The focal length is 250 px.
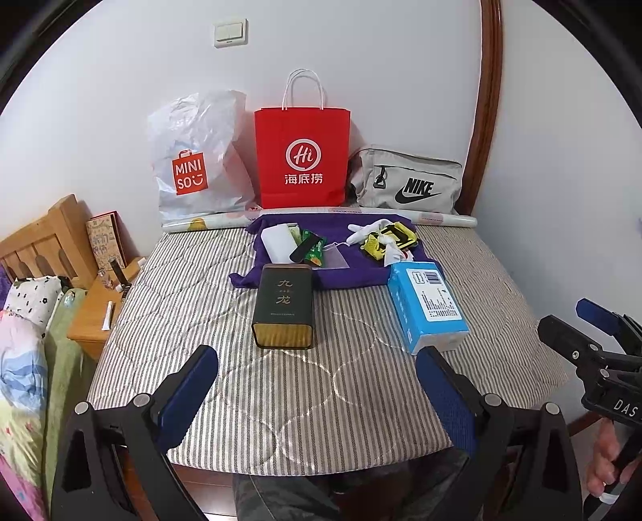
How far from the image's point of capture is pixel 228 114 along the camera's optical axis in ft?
1.45

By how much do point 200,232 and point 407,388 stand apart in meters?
0.56

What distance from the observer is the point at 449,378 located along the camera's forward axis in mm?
80

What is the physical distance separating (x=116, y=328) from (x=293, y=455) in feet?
1.25

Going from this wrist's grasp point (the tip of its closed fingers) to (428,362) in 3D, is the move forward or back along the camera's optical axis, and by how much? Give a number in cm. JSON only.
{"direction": "back", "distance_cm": 3.2}

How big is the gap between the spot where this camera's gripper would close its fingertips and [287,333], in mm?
196

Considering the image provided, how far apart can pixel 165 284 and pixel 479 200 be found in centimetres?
99.3

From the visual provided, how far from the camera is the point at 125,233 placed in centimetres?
69.8

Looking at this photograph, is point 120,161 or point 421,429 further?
point 120,161

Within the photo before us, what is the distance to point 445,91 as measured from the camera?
53.0cm

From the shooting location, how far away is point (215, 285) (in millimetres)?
436

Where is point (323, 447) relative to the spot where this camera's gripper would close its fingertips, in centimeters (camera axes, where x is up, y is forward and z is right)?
(-16.8, 11.5, 0.7)

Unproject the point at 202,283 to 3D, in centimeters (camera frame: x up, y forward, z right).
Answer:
(-1.0, 43.7, -21.9)

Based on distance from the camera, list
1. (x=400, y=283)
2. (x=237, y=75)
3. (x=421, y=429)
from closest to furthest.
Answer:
1. (x=421, y=429)
2. (x=400, y=283)
3. (x=237, y=75)

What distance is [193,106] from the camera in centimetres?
40.5

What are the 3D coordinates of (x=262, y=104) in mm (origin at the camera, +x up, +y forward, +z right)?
(470, 531, -148)

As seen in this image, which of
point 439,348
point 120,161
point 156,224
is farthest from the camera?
point 156,224

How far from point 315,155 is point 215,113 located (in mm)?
265

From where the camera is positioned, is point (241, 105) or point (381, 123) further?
point (381, 123)

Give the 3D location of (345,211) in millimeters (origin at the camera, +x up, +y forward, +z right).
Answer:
(162, 580, 68)

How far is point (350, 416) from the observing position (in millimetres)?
276

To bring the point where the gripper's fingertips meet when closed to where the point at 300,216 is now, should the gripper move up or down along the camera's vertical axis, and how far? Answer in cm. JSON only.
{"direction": "up", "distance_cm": 18.1}

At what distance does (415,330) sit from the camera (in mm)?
321

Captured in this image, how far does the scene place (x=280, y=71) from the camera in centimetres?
47.1

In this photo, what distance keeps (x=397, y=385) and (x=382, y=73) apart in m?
0.76

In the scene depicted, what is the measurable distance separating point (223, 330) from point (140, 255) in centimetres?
69.6

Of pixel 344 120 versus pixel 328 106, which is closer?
pixel 344 120
